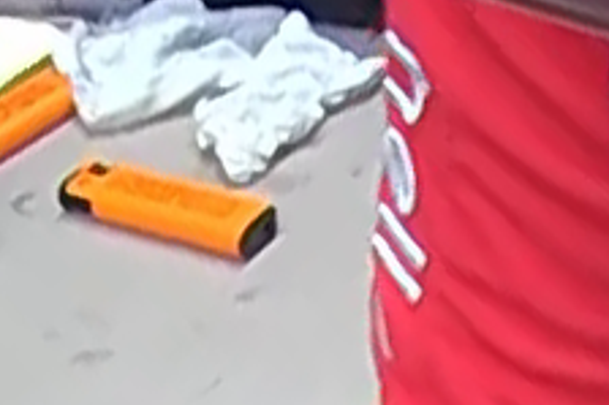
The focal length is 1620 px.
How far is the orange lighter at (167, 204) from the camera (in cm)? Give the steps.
Edge pixels: (59, 182), (275, 235)
Physical size ≈ 7.8 cm
Size in the image = √((275 - 59)² + (235 - 182)²) = 222 px
Depth = focal length × physical size / size in the image = 1620 × 7.8 / 222 = 56.9 cm
